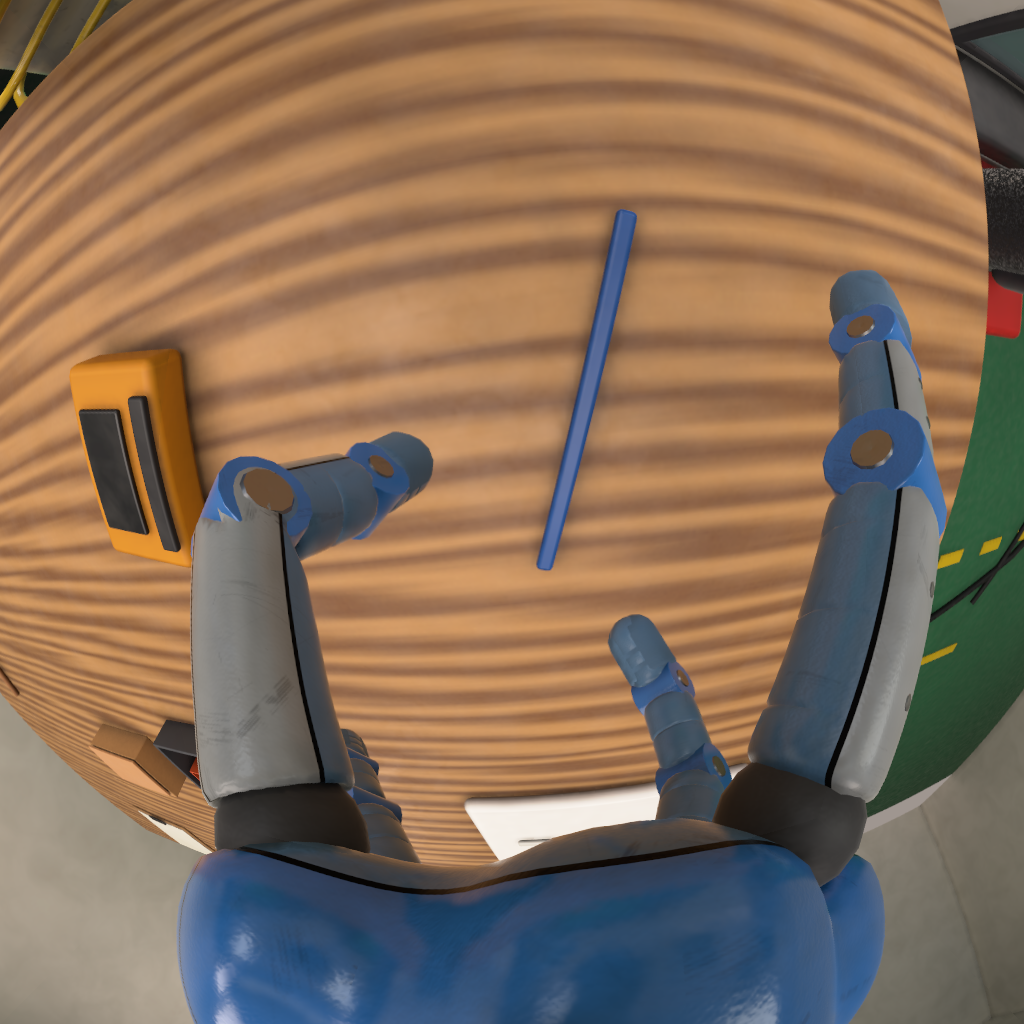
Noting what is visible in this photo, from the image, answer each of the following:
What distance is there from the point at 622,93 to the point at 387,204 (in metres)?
0.16

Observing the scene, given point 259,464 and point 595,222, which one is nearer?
point 259,464

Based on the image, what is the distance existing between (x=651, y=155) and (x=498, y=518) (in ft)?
0.89

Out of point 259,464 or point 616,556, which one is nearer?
point 259,464

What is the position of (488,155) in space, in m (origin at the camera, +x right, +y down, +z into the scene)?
(-0.014, -0.211, 0.210)

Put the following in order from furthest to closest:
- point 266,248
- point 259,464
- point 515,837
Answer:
point 515,837 → point 266,248 → point 259,464

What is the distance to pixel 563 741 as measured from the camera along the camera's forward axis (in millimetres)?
482

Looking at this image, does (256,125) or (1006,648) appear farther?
(1006,648)

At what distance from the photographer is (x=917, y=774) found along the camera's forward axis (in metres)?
2.61

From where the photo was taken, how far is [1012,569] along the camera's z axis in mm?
1347

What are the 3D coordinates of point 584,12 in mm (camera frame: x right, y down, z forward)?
(45, -308, 153)

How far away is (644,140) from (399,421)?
24.5 centimetres

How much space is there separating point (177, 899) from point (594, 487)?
4.10 meters

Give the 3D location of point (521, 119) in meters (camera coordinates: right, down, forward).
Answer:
(0.006, -0.232, 0.197)

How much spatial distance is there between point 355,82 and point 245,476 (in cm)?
29.2

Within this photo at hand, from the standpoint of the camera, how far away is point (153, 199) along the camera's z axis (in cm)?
20.3

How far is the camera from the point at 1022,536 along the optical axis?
4.046 feet

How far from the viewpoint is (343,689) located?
0.44 metres

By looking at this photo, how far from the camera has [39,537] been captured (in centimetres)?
36.3

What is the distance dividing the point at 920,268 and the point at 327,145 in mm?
438

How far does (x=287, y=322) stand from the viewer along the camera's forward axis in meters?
0.26

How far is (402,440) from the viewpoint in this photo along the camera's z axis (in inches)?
4.40

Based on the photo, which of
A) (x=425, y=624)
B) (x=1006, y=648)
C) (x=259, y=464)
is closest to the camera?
(x=259, y=464)
